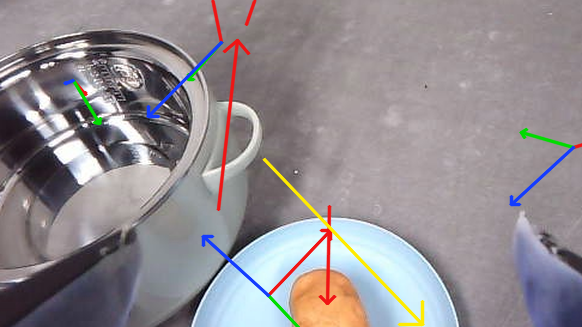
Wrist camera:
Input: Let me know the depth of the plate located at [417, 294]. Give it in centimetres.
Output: 42.6
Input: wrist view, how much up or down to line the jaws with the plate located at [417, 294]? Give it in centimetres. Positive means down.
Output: 19.7
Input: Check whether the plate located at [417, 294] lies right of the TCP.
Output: yes
